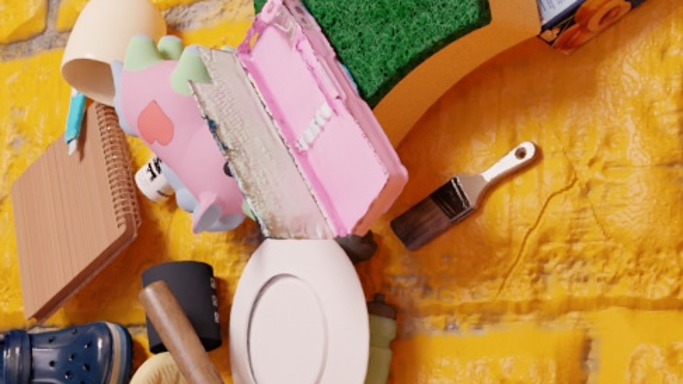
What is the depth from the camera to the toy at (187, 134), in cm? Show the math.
Edge pixels: (144, 34), (205, 232)
Actual size across the view ≈ 19.6 cm
Apparent size = √((205 − 144)² + (232 − 34)²) = 207 px
Focal length ≈ 1290 px
Depth = focal length × actual size ÷ apparent size = 1290 × 19.6 ÷ 207 = 122.1 cm
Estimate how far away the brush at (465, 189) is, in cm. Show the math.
Edge pixels: (399, 238), (537, 145)
Actual size across the view ≈ 14.5 cm
Apparent size = √((537 − 399)² + (238 − 145)²) = 166 px
Depth = focal length × actual size ÷ apparent size = 1290 × 14.5 ÷ 166 = 112.7 cm
